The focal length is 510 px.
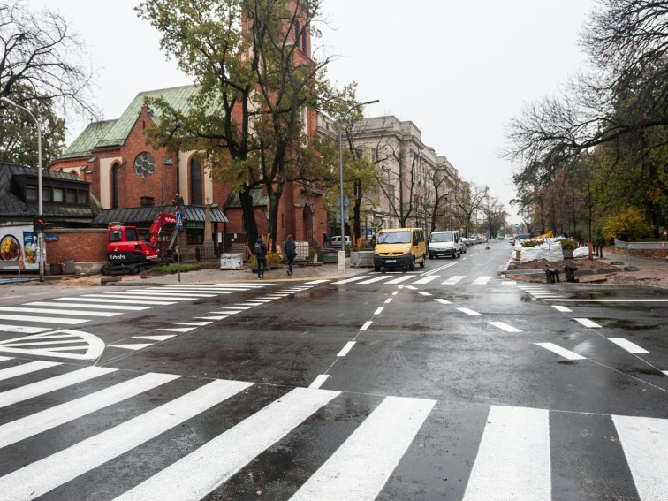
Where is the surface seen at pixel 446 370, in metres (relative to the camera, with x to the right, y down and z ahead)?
(1.49, 1.59, 6.66)

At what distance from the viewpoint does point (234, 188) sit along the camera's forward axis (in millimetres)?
29761

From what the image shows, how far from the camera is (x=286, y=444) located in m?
4.25

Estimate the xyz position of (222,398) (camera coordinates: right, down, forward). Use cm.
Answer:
(-125, 165, 565)

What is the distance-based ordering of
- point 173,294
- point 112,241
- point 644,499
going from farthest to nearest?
point 112,241 > point 173,294 > point 644,499

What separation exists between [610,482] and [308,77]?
26.9 m

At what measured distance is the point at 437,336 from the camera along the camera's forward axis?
29.7ft

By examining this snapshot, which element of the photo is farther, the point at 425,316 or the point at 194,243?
the point at 194,243

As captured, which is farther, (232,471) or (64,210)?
(64,210)

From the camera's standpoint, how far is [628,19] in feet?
62.3

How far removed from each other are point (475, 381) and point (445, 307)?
22.5 feet

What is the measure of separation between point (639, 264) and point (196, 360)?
25.0m

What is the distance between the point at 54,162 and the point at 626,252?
2052 inches

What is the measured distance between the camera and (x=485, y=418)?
4.81m

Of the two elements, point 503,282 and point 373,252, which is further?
point 373,252

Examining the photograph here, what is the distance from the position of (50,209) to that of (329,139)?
71.1 ft

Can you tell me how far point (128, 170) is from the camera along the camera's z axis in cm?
4670

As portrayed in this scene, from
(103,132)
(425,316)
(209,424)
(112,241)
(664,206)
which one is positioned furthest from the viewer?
(103,132)

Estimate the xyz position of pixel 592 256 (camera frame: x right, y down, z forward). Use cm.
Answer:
(1614, 39, 3143)

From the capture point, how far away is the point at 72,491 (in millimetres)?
3483

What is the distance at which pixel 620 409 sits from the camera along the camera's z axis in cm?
500

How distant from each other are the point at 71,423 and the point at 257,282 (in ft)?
56.3

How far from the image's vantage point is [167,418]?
197 inches
